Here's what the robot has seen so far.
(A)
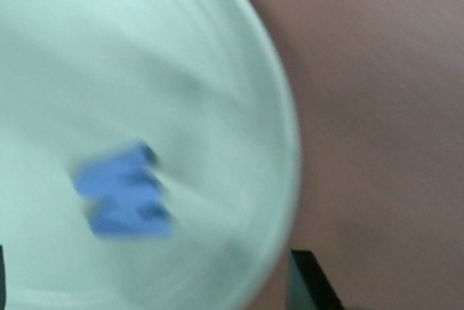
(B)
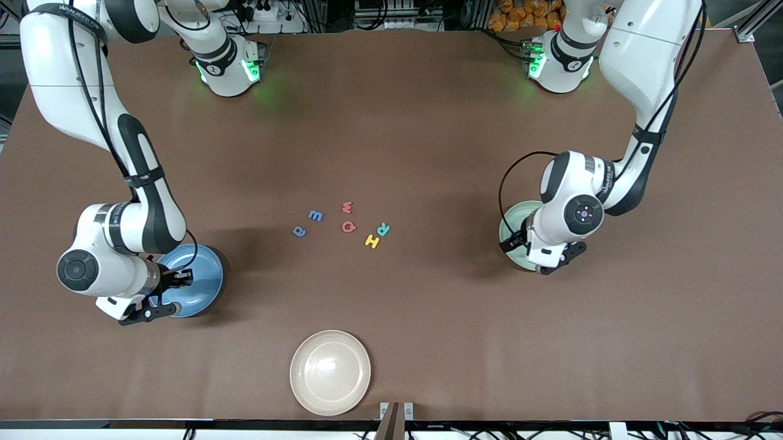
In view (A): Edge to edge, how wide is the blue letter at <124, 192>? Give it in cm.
Just about 3.3 cm.
